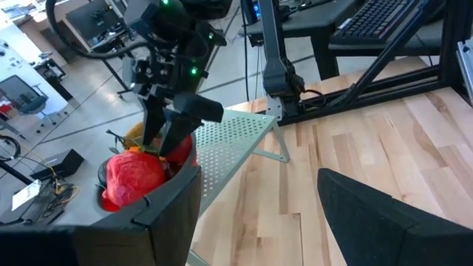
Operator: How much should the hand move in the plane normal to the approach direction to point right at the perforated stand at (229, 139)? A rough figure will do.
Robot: left by 31 millimeters, down by 126 millimeters
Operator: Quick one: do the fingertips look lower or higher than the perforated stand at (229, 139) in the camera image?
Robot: lower
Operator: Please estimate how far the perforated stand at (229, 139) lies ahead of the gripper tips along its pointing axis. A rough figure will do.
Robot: about 377 millimeters
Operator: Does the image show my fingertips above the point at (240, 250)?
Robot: yes
